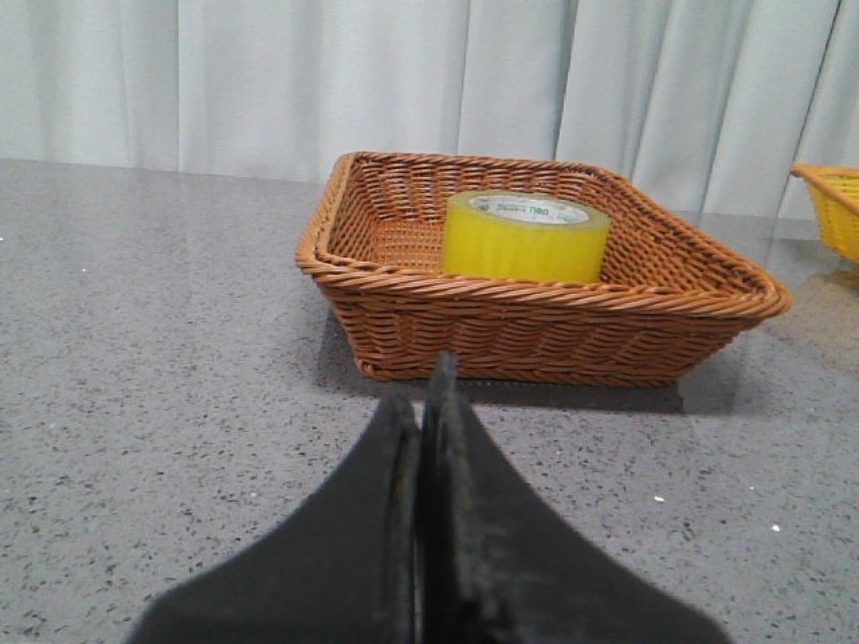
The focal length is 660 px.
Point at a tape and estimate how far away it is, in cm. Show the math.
Pixel: (502, 234)
Edges: (444, 228), (604, 244)
Apparent size = sqrt((604 - 444)^2 + (244 - 228)^2) = 161 px
Real size ≈ 10.5 cm
Depth = focal length * real size / apparent size = 660 * 10.5 / 161 = 43.0 cm
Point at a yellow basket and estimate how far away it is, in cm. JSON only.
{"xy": [836, 195], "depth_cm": 55.6}
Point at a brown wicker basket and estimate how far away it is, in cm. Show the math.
Pixel: (675, 295)
Edges: (297, 262), (777, 281)
Apparent size = sqrt((777 - 297)^2 + (281 - 262)^2) = 480 px
Real size ≈ 23.8 cm
Depth = focal length * real size / apparent size = 660 * 23.8 / 480 = 32.7 cm
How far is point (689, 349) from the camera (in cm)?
33.0
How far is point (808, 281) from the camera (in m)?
0.560
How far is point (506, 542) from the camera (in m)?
0.067
